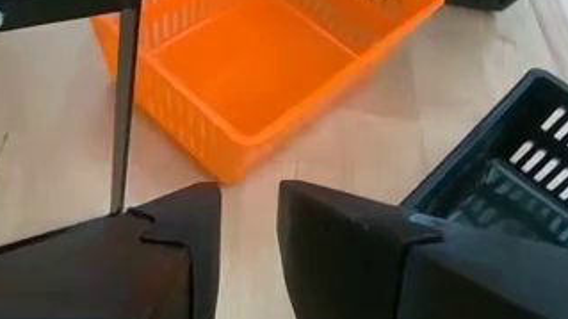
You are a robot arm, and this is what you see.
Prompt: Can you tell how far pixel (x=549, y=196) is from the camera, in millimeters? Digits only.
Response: 322

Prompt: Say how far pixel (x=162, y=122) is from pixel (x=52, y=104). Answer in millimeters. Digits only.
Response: 62

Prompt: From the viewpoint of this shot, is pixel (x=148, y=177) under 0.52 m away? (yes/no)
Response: Yes.

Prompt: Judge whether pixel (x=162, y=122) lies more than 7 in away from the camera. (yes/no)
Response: Yes.

